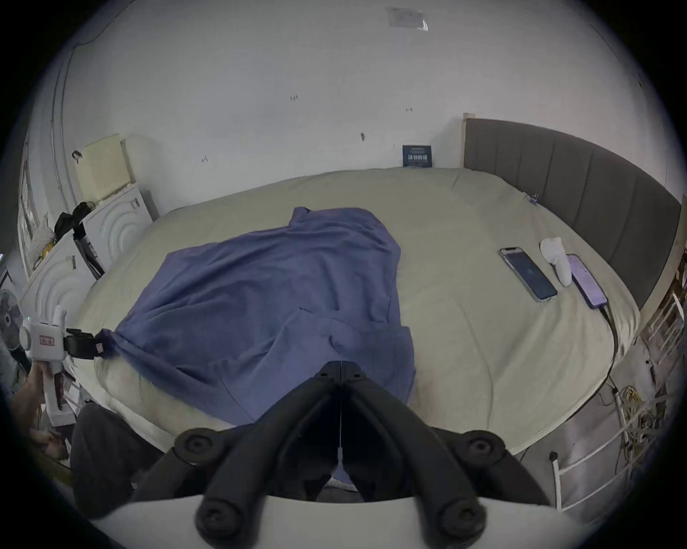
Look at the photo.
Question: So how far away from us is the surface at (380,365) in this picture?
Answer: The distance between the lens and the surface at (380,365) is 0.201 meters.

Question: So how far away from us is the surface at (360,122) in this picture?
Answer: The distance between the lens and the surface at (360,122) is 0.890 meters.

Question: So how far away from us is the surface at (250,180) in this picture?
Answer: The distance between the lens and the surface at (250,180) is 1.066 meters.

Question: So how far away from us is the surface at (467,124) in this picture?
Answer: The distance between the lens and the surface at (467,124) is 0.769 meters.

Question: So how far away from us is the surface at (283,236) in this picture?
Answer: The distance between the lens and the surface at (283,236) is 0.417 meters.

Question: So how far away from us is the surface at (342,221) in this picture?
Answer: The distance between the lens and the surface at (342,221) is 0.422 meters.

